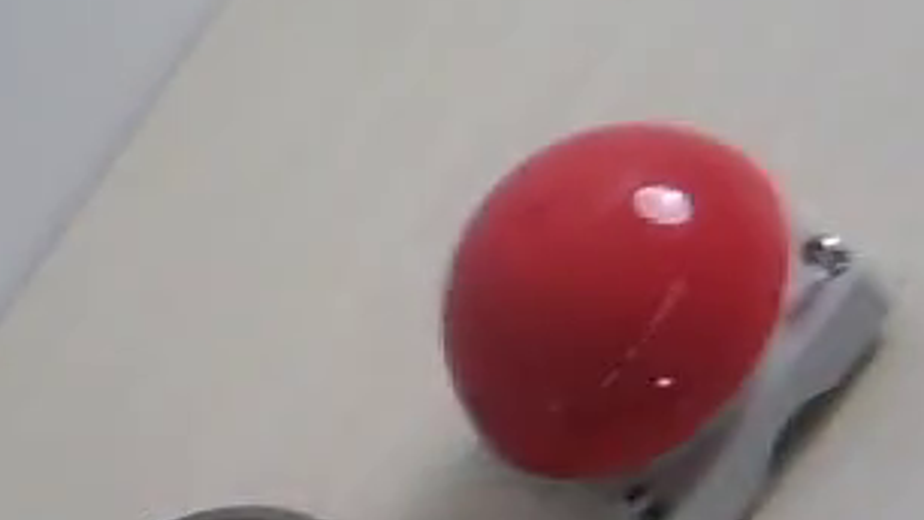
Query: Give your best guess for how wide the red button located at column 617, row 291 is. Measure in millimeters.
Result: 77 millimeters.
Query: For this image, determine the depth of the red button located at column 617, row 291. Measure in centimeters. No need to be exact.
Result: 32 centimeters.
